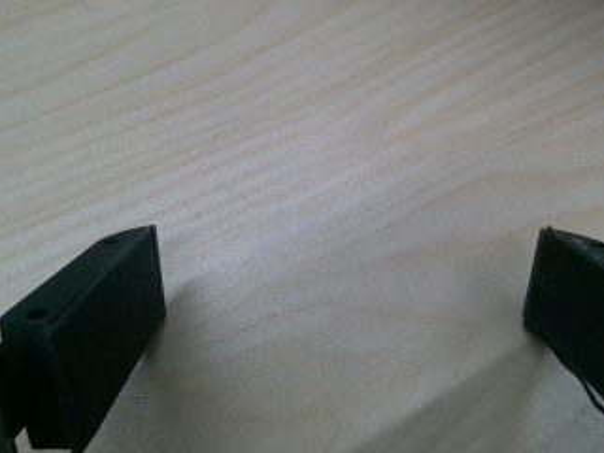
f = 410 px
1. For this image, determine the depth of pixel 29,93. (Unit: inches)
The z-distance from the camera to pixel 29,93 is 5.3in.
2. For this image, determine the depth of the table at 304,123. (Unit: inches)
The z-distance from the camera to the table at 304,123 is 5.0in.
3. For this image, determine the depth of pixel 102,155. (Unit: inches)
The z-distance from the camera to pixel 102,155 is 4.9in.
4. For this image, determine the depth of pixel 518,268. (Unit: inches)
The z-distance from the camera to pixel 518,268 is 4.1in.
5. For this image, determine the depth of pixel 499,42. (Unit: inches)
The z-distance from the camera to pixel 499,42 is 5.6in.
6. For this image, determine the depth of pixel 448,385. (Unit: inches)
The z-distance from the camera to pixel 448,385 is 3.6in.
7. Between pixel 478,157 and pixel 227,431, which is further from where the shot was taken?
Of pixel 227,431 and pixel 478,157, the one farther from the camera is pixel 478,157.
